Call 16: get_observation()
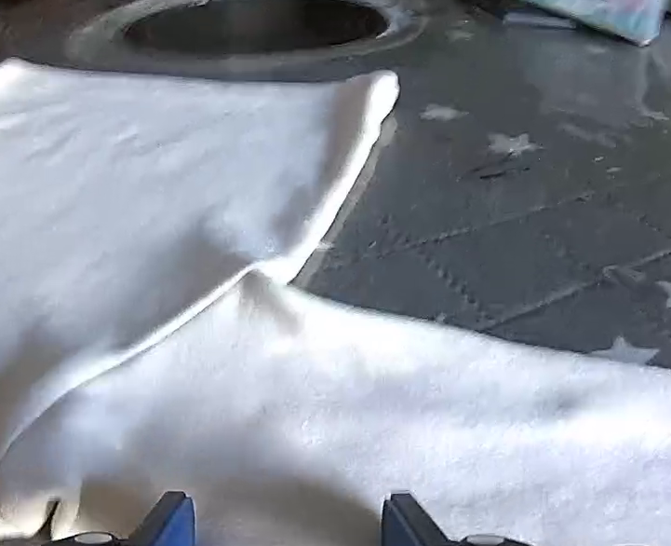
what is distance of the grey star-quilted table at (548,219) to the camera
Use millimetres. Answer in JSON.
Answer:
{"result_mm": 297}
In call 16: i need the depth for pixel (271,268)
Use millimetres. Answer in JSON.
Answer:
{"result_mm": 246}
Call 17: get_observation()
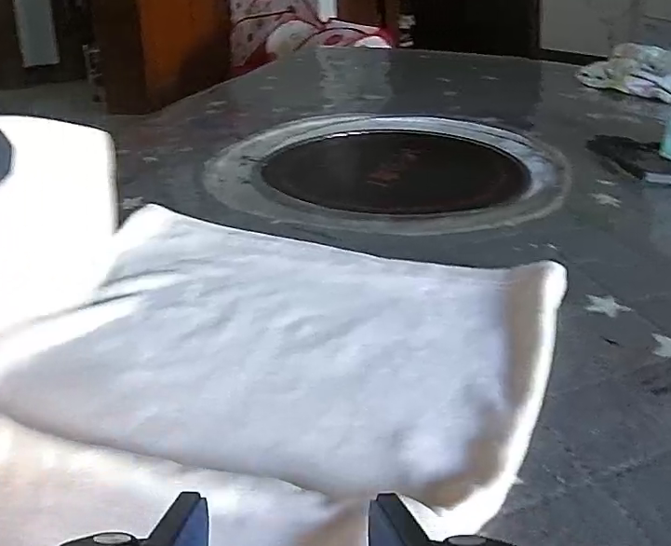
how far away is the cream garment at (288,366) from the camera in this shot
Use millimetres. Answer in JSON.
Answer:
{"result_mm": 322}
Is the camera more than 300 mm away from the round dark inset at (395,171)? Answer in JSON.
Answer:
{"result": true}
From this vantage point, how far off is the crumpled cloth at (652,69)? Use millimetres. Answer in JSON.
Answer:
{"result_mm": 896}
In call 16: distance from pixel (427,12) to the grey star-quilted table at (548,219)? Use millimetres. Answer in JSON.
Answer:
{"result_mm": 365}
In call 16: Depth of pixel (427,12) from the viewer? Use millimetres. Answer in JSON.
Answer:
{"result_mm": 593}
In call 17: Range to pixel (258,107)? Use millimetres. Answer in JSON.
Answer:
{"result_mm": 792}
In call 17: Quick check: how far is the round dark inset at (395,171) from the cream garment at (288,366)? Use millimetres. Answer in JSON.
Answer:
{"result_mm": 303}
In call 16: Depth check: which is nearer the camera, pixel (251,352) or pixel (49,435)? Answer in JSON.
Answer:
{"result": "pixel (49,435)"}
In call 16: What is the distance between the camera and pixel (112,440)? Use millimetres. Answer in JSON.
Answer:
{"result_mm": 178}
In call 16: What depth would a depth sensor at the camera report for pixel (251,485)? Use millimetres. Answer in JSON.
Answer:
{"result_mm": 174}
